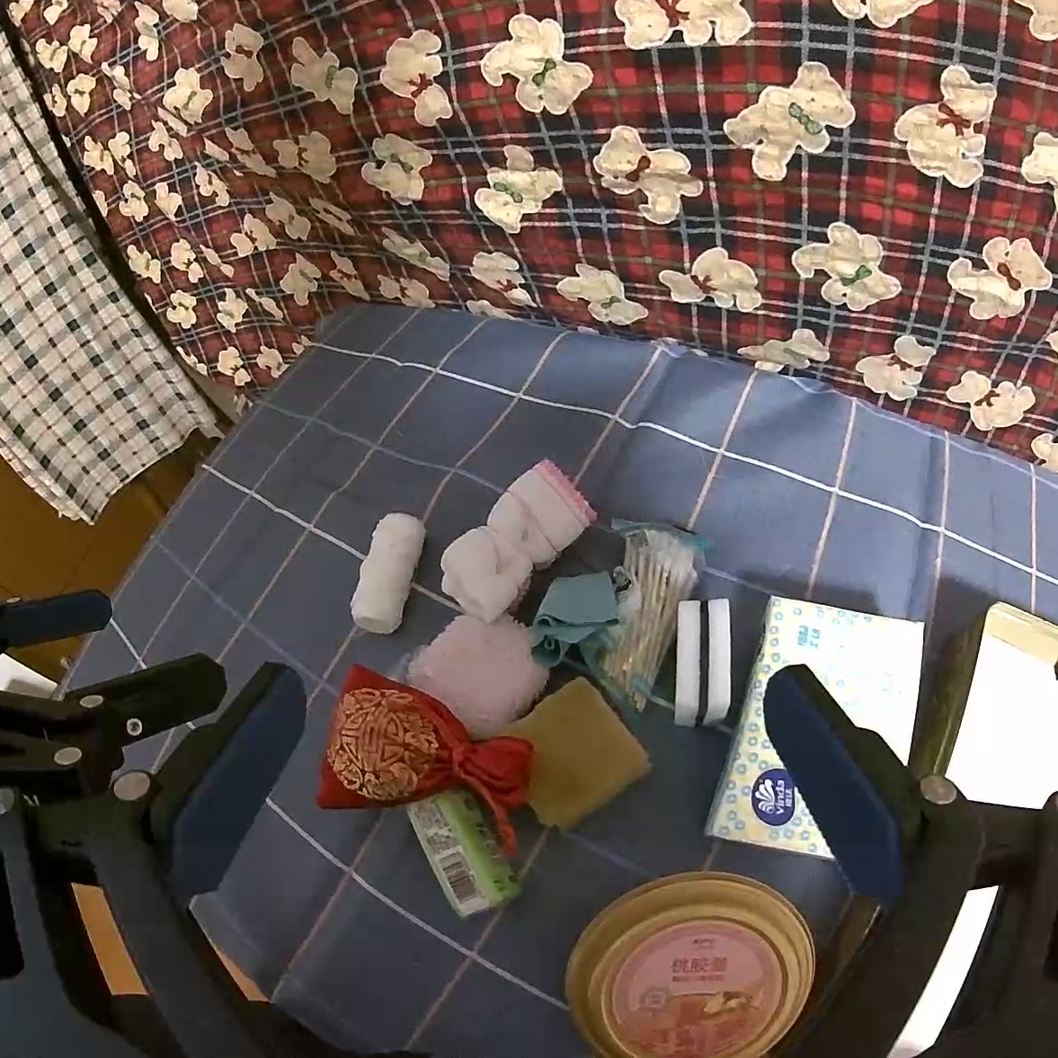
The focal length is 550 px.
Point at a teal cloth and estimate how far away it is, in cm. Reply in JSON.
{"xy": [574, 613], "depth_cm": 29.2}
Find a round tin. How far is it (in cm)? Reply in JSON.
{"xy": [695, 966], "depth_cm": 17.3}
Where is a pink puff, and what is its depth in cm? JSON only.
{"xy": [475, 666], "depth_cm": 30.3}
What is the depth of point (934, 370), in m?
0.332
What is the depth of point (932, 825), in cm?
5.4
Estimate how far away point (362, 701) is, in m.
0.265
